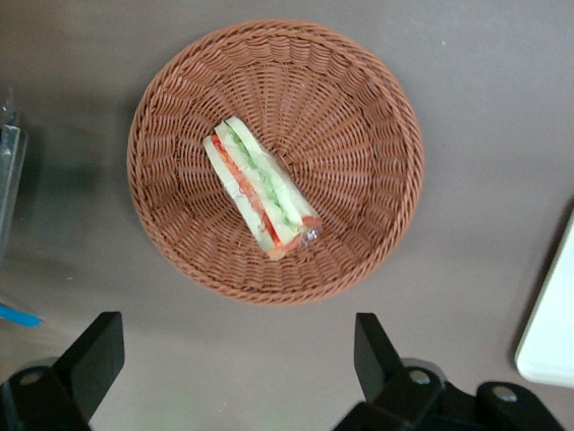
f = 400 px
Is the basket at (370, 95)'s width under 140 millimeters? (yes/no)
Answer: no
